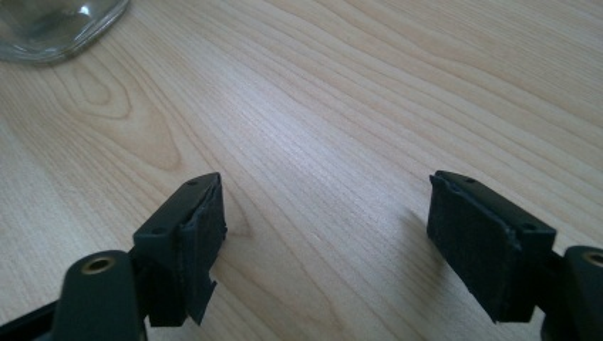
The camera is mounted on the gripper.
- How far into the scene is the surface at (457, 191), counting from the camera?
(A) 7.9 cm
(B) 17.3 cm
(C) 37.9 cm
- (A) 7.9 cm
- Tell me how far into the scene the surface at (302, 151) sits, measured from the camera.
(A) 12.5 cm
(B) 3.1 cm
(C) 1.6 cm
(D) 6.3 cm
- (A) 12.5 cm
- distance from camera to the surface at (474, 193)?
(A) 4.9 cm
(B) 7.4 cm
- (B) 7.4 cm
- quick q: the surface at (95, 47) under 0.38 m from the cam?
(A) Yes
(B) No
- (A) Yes
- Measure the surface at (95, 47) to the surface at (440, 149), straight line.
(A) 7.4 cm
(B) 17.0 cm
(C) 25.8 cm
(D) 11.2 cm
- (B) 17.0 cm
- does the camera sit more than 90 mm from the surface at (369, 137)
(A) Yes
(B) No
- (A) Yes
